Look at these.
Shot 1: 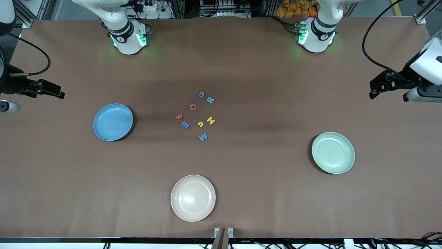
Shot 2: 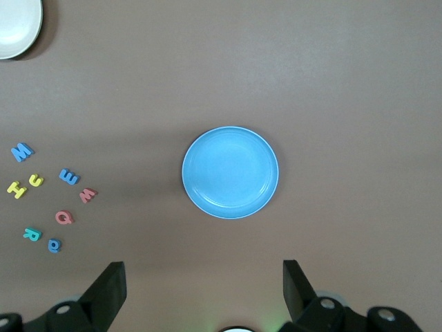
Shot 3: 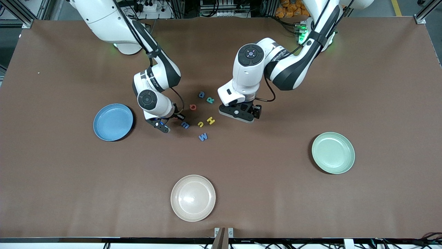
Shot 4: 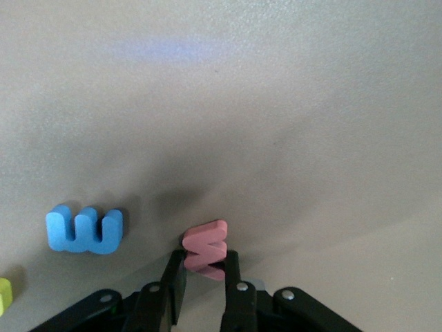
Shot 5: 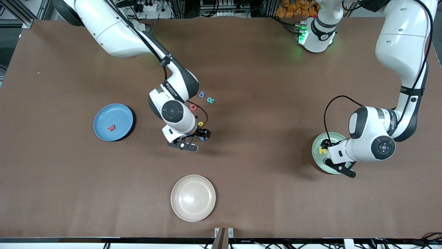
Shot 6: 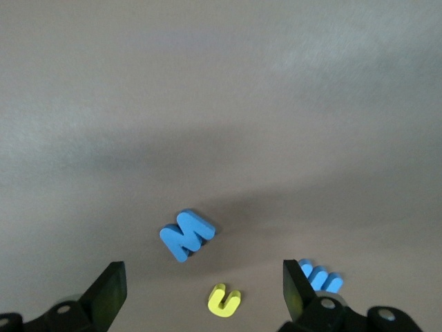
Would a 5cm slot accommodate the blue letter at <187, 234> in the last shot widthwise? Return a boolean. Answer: True
